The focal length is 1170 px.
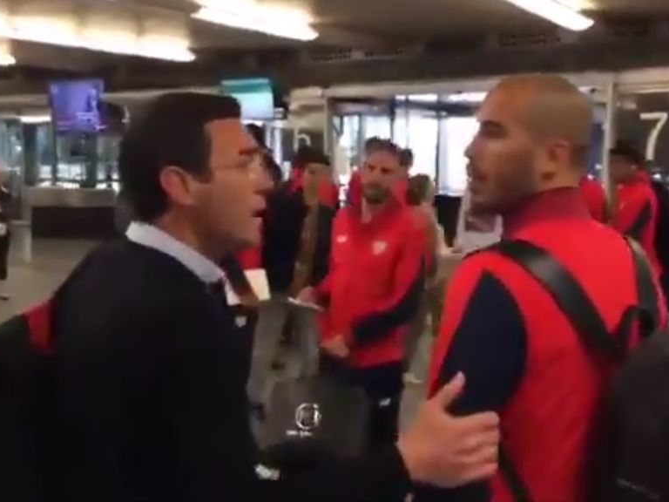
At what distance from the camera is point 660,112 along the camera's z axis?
12089 mm

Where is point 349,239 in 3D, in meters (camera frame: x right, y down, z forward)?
(0.05, -0.04, 4.14)

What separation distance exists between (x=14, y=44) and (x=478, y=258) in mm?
15203

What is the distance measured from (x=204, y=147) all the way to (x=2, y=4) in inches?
429

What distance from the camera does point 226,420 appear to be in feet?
4.09

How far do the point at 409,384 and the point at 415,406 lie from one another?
0.82m

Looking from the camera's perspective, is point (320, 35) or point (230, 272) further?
point (320, 35)

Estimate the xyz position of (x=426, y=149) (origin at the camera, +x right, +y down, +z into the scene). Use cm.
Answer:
(117, -129, 1483)

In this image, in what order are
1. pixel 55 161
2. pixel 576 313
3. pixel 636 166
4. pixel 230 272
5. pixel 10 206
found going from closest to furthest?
pixel 576 313
pixel 230 272
pixel 636 166
pixel 10 206
pixel 55 161

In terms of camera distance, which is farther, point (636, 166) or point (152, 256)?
point (636, 166)

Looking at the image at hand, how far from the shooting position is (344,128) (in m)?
14.8

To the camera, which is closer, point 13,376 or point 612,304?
point 13,376

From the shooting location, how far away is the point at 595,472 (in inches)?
66.4

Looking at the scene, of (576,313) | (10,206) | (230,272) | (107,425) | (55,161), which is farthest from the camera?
(55,161)

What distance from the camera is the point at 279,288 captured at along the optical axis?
23.8ft

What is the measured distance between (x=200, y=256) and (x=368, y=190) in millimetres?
2744

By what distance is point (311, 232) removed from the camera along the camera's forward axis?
623 centimetres

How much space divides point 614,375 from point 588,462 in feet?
0.46

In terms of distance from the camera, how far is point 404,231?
403cm

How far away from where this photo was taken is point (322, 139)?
48.4 ft

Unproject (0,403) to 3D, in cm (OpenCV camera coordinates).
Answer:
(-37, 17, 128)

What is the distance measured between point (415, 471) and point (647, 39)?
11.9 metres

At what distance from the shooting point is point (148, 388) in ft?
4.09
